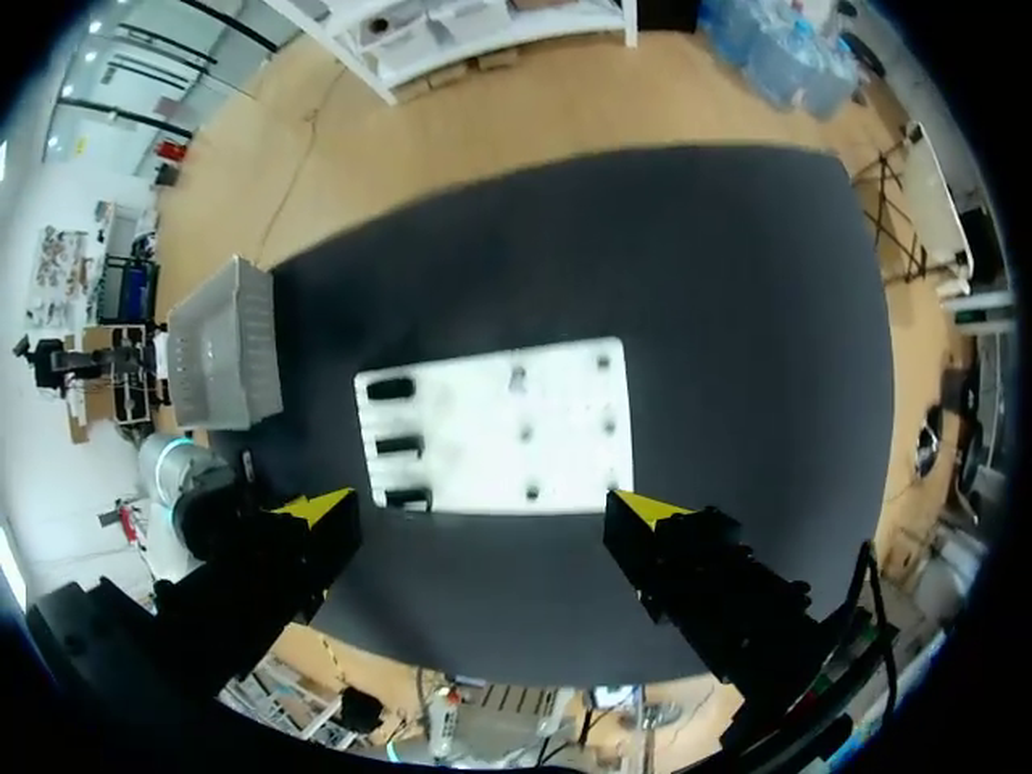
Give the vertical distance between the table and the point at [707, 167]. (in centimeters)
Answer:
About 0.0 centimetres.
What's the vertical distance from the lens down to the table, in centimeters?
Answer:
About 32.5 centimetres.
